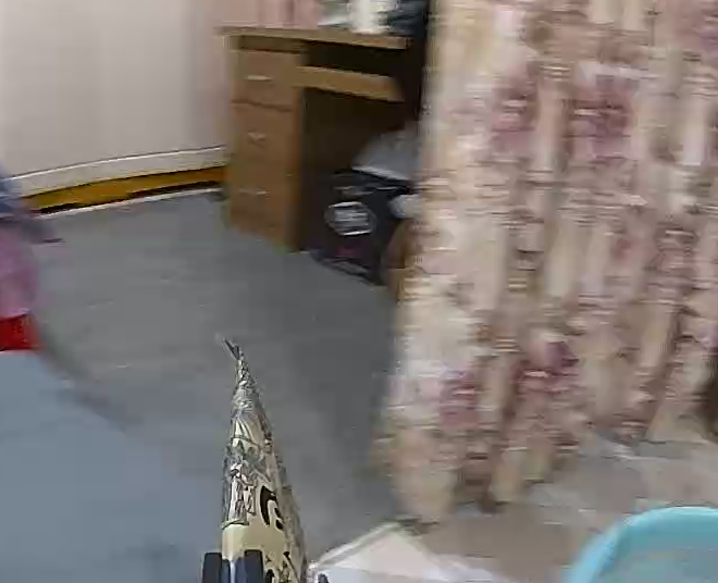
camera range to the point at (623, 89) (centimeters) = 88
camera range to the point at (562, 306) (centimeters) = 97
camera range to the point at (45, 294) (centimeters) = 175
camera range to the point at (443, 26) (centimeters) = 79
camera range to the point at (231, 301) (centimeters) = 181
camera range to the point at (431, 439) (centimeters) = 94
